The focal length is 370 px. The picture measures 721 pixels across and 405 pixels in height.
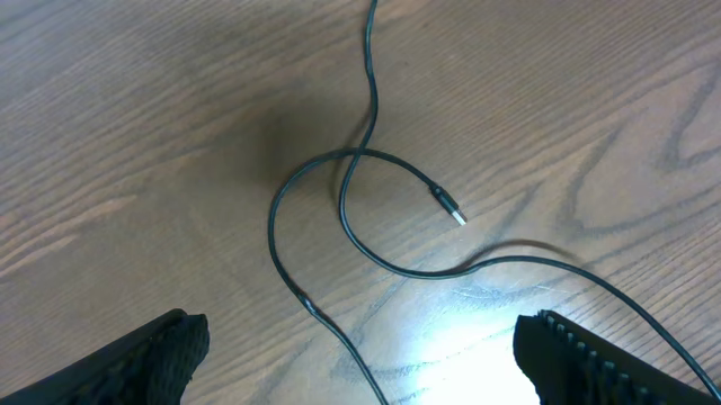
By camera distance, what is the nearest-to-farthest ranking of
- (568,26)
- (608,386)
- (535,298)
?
(608,386), (535,298), (568,26)

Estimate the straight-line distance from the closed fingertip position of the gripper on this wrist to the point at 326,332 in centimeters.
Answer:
21.0

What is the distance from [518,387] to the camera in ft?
0.913

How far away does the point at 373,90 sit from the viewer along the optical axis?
0.311m

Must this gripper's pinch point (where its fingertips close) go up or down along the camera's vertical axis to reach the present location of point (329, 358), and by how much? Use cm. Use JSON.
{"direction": "down", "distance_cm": 9.0}

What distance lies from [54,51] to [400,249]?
1.198ft

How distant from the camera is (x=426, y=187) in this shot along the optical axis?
299mm

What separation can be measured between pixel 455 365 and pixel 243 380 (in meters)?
0.169

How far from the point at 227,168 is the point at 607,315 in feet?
1.076

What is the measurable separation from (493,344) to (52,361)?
363 mm

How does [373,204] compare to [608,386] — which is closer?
[608,386]

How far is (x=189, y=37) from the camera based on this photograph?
0.328 metres

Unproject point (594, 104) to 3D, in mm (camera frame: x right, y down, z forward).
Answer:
(190, -81, 297)

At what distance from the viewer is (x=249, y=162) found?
31.1 centimetres

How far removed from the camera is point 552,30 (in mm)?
307

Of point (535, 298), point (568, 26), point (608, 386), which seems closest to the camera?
point (608, 386)

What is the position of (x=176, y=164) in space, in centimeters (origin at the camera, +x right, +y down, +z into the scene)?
(-16.2, -3.3, 31.5)

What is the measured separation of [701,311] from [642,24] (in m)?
0.234

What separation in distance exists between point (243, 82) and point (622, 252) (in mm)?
341

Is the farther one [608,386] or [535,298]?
[535,298]

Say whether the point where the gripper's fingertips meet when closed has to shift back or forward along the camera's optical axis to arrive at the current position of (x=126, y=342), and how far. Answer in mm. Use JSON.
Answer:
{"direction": "back", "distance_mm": 21}

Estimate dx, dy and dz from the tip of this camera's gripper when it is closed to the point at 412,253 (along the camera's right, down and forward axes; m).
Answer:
(0.041, 0.007, 0.199)

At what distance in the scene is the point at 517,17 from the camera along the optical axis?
1.017 feet

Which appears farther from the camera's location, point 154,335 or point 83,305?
point 83,305

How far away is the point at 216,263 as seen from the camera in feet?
0.996

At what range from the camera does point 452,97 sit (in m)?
0.306

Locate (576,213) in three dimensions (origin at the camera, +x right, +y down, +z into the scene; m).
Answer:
(0.169, 0.008, 0.289)
